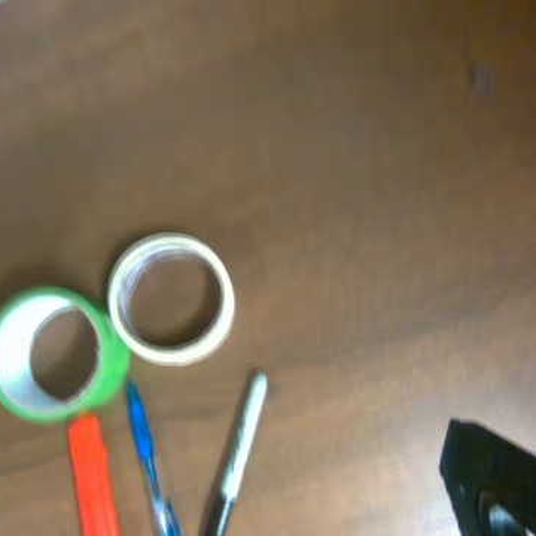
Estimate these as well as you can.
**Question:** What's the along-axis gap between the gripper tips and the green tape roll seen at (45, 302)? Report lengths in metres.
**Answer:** Close to 0.238 m.

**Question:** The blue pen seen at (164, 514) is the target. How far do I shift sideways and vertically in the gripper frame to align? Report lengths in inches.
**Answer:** In the end effector's frame, pointing the fingers straight at the blue pen seen at (164, 514) calls for a shift of 1.5 in to the left and 9.2 in down.

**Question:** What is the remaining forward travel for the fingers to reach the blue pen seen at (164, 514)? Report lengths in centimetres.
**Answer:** That'd be 16.7 cm.

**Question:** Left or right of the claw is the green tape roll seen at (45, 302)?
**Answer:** For the green tape roll seen at (45, 302), it's left.

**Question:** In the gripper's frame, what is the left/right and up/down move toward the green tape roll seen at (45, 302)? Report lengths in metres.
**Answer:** In the end effector's frame, pointing the fingers straight at the green tape roll seen at (45, 302) calls for a shift of 0.128 m to the left and 0.100 m down.

